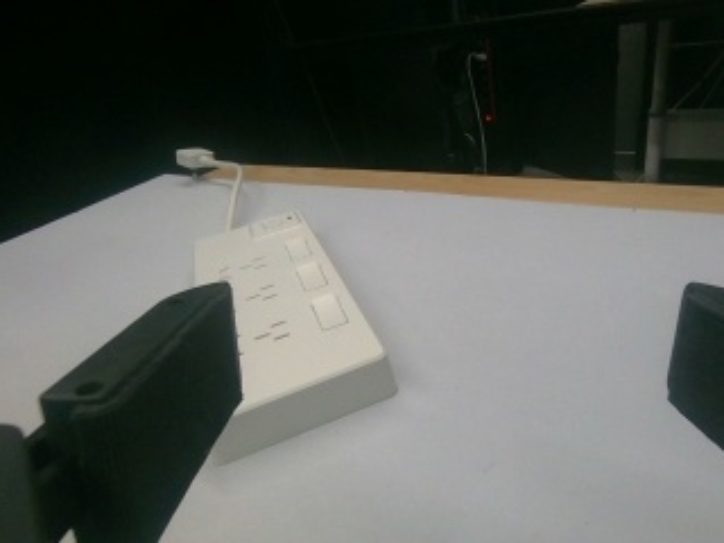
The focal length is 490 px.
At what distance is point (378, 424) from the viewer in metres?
0.218

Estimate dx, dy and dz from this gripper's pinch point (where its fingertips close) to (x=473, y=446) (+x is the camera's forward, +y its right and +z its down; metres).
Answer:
(0.084, 0.028, 0.064)

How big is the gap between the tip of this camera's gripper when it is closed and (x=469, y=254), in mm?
232

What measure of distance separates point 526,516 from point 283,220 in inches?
11.01

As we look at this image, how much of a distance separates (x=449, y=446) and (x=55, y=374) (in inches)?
9.72

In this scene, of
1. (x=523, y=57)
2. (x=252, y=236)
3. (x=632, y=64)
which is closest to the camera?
(x=252, y=236)

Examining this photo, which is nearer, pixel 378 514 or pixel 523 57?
pixel 378 514

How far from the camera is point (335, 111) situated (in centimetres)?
168.0

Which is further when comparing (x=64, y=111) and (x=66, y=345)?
(x=64, y=111)

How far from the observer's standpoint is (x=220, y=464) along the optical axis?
21.6cm

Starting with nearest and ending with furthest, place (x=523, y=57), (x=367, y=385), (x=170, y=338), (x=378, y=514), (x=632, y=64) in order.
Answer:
(x=170, y=338) < (x=378, y=514) < (x=367, y=385) < (x=632, y=64) < (x=523, y=57)

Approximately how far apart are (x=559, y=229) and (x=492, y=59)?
188.1cm

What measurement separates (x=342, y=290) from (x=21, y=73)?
67.6 cm

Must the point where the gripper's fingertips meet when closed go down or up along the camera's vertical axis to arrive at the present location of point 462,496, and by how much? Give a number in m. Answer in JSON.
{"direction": "down", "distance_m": 0.076}

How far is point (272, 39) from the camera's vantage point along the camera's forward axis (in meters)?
1.519

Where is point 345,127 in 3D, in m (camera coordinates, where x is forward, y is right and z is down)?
(1.710, -0.055, -0.497)

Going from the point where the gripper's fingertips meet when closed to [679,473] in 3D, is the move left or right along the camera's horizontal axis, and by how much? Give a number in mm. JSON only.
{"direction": "right", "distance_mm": 96}

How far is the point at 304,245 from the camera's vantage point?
34.1 centimetres

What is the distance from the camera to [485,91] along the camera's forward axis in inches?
80.08

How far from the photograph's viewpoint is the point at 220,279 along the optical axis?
323mm

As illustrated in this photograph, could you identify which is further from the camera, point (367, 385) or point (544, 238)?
point (544, 238)

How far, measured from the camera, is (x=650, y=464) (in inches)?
6.73

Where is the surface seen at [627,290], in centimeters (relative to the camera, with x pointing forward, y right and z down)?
(26.4, 14.9, 1.1)

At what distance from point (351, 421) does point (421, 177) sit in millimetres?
382

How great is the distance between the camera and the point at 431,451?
199 mm

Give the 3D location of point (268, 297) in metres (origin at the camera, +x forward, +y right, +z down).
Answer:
(0.289, -0.053, 0.015)

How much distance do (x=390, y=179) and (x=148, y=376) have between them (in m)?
0.521
